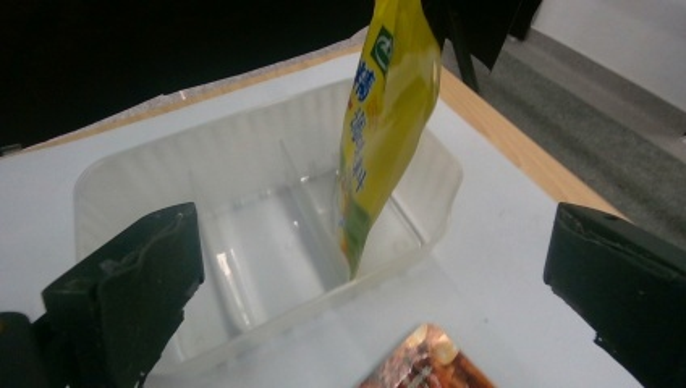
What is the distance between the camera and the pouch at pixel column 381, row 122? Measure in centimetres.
It's 17.3 cm away.
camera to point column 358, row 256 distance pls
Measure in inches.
Somewhere near 8.6 in.
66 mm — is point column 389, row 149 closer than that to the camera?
nope
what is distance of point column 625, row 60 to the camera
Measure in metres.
Roughly 1.305 m.
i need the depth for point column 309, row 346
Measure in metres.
Point column 309, row 346 sits about 0.252 m away.
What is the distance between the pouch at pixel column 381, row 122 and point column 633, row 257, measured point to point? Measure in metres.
Close to 0.125 m.
